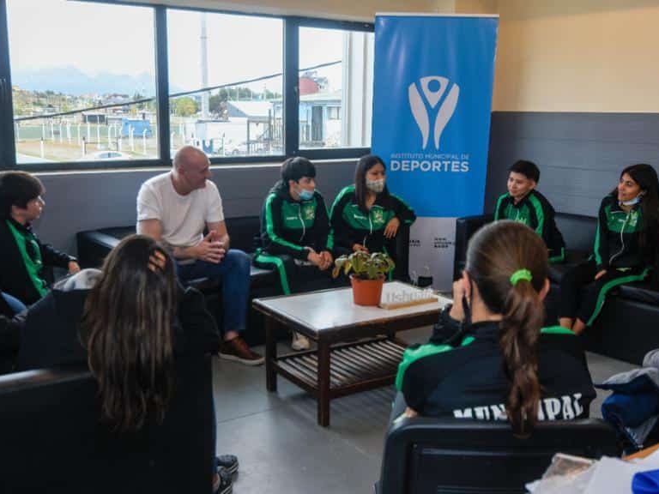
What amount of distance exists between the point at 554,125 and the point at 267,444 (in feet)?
12.4

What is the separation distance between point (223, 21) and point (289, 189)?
5.24ft

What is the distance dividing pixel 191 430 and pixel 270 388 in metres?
1.37

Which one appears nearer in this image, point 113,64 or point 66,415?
point 66,415

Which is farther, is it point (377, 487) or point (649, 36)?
point (649, 36)

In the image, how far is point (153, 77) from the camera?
15.9 feet

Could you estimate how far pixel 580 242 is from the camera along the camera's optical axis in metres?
4.86

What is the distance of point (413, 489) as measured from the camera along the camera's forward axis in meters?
1.41

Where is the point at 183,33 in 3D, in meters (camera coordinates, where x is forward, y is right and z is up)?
(4.91, -1.06, 1.55)

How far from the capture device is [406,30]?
16.6 feet

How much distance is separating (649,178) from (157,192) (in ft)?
9.66

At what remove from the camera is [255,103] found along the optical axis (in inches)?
210

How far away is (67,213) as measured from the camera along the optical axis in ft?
14.6

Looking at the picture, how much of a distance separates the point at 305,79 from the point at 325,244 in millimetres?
1684

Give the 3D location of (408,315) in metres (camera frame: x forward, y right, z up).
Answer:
(3.23, 0.38, -0.33)

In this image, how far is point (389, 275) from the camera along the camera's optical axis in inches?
168

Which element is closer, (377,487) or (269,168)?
(377,487)

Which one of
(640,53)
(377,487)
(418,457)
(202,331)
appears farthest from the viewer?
(640,53)

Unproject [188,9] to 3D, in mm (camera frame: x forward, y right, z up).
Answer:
(4888, -1022, 1718)

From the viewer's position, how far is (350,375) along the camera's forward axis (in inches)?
135

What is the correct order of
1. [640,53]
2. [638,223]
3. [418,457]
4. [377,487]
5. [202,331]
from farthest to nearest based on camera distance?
[640,53] → [638,223] → [202,331] → [377,487] → [418,457]

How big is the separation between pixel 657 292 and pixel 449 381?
9.39 ft

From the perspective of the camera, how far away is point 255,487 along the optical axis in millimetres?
2540
